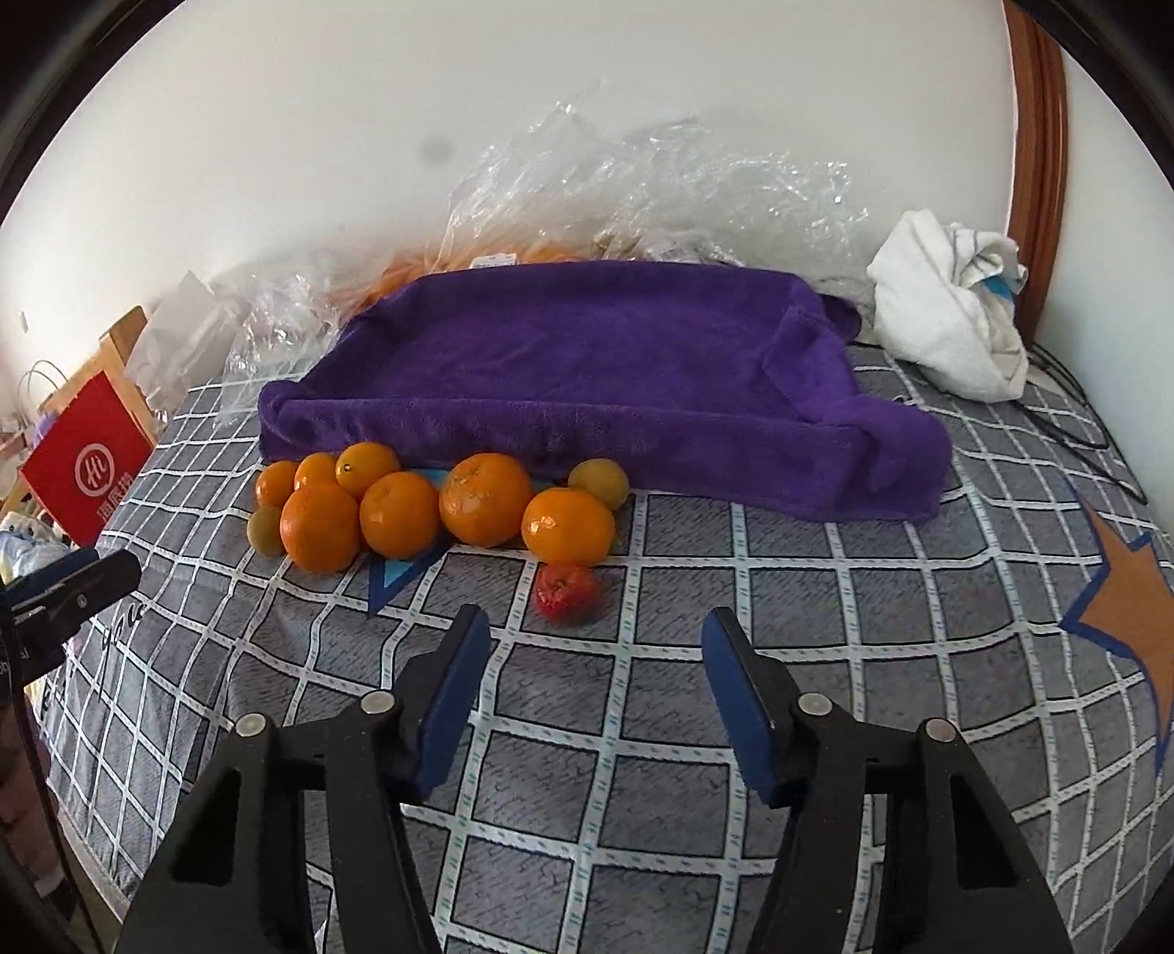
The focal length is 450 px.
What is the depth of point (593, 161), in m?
0.36
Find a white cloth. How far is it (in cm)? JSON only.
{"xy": [943, 316], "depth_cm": 21.3}
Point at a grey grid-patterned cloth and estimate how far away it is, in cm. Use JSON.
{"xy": [593, 816], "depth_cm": 11.3}
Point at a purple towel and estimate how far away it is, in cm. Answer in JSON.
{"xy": [715, 379], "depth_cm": 25.2}
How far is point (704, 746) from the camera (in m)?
0.13
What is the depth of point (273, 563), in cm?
19.3
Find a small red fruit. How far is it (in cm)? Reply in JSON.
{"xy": [569, 591], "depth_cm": 15.8}
